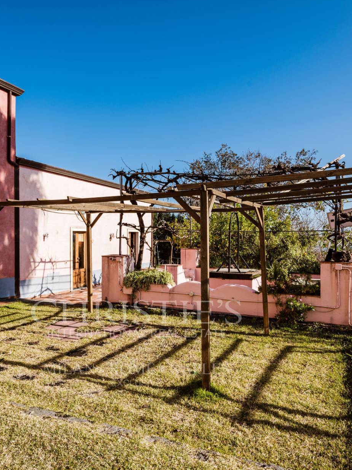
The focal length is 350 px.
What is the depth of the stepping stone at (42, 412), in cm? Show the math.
Opposite edges: (26, 411), (55, 415)
Real size ≈ 29.0 cm
Apparent size = √((55 − 26)² + (415 − 411)²) = 29 px
Distance from the camera = focal length × real size / apparent size = 350 × 29.0 / 29 = 350.0 cm
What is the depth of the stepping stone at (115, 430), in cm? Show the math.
Opposite edges: (102, 426), (130, 433)
Real size ≈ 26.0 cm
Apparent size = √((130 − 102)² + (433 − 426)²) = 29 px
Distance from the camera = focal length × real size / apparent size = 350 × 26.0 / 29 = 313.8 cm
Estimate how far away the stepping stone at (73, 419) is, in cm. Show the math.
Opposite edges: (61, 418), (90, 421)
Real size ≈ 27.4 cm
Apparent size = √((90 − 61)² + (421 − 418)²) = 29 px
Distance from the camera = focal length × real size / apparent size = 350 × 27.4 / 29 = 330.7 cm
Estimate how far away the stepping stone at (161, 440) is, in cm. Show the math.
Opposite edges: (144, 439), (176, 442)
Real size ≈ 27.0 cm
Apparent size = √((176 − 144)² + (442 − 439)²) = 32 px
Distance from the camera = focal length × real size / apparent size = 350 × 27.0 / 32 = 295.3 cm
